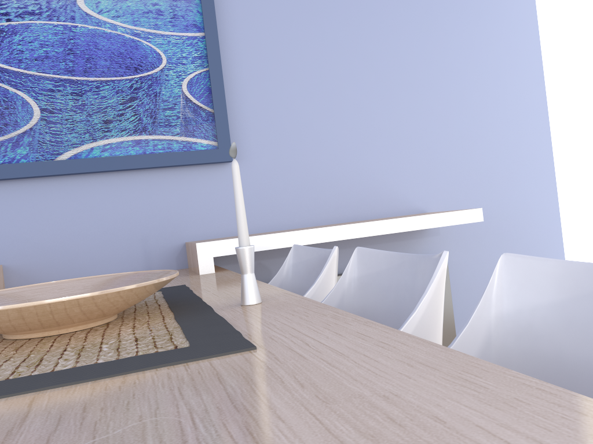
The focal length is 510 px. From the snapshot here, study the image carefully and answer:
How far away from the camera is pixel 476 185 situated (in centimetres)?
288

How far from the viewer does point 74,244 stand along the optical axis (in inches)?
88.9

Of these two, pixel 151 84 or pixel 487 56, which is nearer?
pixel 151 84

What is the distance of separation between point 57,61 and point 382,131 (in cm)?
158

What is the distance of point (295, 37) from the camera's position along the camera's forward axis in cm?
259

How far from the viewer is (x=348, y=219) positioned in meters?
2.64

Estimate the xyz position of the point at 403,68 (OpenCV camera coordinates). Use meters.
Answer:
(0.57, -0.83, 2.76)

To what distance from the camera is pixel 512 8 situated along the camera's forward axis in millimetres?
2987

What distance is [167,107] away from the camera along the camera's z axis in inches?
91.5

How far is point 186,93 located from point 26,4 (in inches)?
29.1

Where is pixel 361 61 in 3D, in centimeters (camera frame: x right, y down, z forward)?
(34, -84, 269)

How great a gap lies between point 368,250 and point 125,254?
135 centimetres

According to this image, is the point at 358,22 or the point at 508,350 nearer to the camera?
the point at 508,350

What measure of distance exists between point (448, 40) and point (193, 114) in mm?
1497

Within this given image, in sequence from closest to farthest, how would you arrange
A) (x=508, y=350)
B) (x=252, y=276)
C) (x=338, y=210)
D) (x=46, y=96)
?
(x=508, y=350)
(x=252, y=276)
(x=46, y=96)
(x=338, y=210)

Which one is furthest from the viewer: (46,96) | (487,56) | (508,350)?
(487,56)

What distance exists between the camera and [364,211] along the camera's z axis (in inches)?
105

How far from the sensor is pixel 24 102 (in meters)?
2.15

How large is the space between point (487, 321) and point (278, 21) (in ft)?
6.99

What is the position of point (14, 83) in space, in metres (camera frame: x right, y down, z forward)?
(-1.18, -0.58, 2.14)

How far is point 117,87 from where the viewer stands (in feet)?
7.43

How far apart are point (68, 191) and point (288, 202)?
1.01 m

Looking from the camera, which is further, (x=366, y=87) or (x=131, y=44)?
(x=366, y=87)
